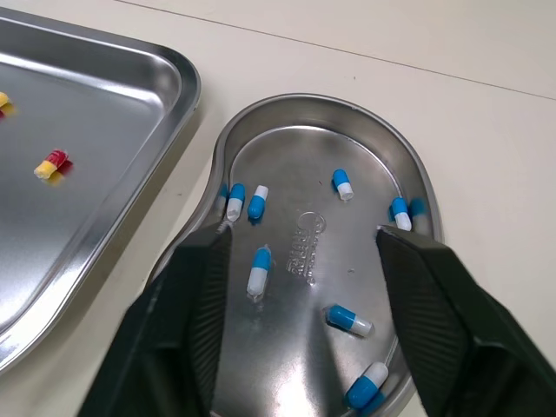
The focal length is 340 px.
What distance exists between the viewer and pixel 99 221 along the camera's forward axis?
143mm

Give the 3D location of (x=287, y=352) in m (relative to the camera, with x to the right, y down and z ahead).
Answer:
(0.004, 0.059, 0.142)

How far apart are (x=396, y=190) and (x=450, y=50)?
6.26 inches

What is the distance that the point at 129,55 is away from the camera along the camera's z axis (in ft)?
0.688

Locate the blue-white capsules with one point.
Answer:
(258, 270)

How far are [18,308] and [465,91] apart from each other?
0.294 meters

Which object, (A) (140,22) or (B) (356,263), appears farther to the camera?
(A) (140,22)

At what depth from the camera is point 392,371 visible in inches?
5.16

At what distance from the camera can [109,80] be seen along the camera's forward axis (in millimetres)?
223

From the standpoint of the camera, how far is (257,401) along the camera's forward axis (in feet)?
0.431

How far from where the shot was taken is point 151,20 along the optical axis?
26.8cm

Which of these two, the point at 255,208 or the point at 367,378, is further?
the point at 255,208

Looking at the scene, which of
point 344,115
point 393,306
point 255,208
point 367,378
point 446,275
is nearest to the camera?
point 446,275

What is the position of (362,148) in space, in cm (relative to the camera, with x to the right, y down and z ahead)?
(5.0, -3.7, 19.9)

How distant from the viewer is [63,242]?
6.44 inches

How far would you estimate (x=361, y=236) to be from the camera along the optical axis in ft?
0.568

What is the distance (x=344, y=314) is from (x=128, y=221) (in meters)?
0.114

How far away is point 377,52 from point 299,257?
186 millimetres
